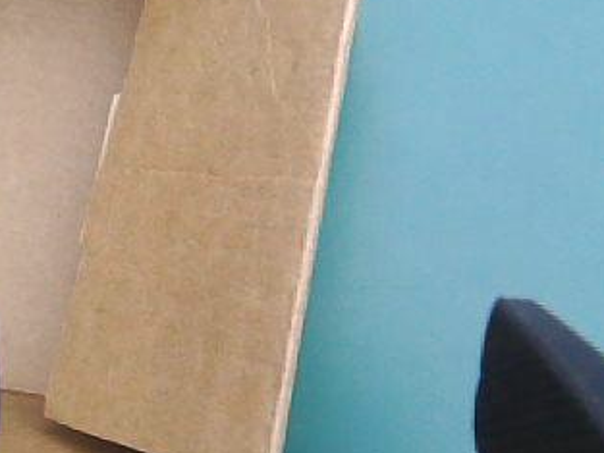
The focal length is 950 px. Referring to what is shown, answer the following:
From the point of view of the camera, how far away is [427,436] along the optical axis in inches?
14.99

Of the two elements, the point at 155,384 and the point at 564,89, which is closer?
the point at 155,384

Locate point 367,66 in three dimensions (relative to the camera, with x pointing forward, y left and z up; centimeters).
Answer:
(40.1, -2.8, 6.8)

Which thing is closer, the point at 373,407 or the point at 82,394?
the point at 82,394

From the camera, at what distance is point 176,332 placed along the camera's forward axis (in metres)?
0.295

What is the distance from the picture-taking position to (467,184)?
39.4 centimetres

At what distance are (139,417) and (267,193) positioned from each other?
78 millimetres

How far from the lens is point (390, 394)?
0.383 metres

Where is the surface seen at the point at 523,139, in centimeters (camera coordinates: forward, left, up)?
(39.6, -9.0, 3.6)

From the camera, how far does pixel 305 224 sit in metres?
0.274

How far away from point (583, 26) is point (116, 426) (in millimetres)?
249

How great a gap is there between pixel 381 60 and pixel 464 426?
0.149 m

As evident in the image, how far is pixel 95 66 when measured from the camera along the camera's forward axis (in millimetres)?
397

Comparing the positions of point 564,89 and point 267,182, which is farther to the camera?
point 564,89

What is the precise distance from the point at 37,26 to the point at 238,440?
0.215 m

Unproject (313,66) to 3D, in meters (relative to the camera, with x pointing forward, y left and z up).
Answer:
(0.287, -0.004, 0.048)

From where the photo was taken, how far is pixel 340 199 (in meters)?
0.394

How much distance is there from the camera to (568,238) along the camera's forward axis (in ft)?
1.282

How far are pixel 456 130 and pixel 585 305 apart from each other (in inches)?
3.29

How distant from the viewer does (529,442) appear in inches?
4.32
